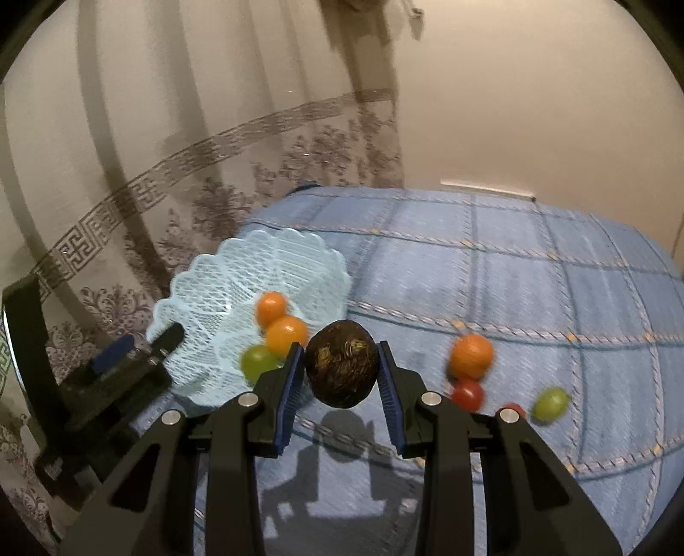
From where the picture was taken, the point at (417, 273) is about eleven inches away.
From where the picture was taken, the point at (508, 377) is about seven inches away.
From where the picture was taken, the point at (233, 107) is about fourteen inches away.
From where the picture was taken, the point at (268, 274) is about twelve inches away.
